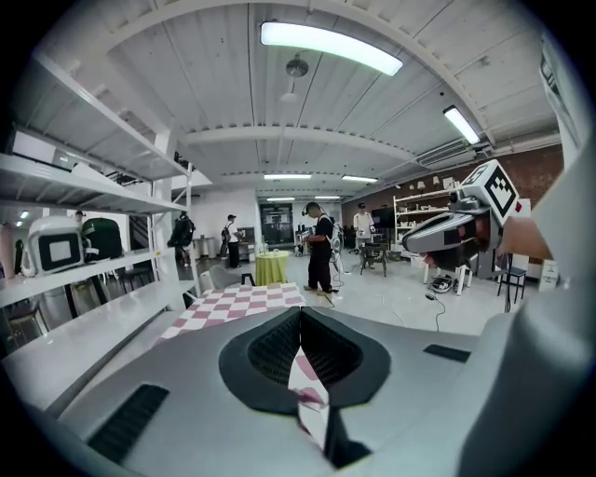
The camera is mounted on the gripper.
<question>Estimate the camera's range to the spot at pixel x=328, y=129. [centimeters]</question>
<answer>216.3 centimeters.</answer>
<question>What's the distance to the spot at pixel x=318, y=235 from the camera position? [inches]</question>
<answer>86.8 inches.</answer>
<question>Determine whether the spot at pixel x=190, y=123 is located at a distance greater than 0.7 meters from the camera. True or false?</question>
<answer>True.</answer>
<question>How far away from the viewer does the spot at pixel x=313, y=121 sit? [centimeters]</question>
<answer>196.6 centimeters.</answer>
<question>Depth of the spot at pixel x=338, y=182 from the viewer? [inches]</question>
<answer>184.6 inches.</answer>
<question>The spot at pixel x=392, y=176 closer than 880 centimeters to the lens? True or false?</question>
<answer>True.</answer>
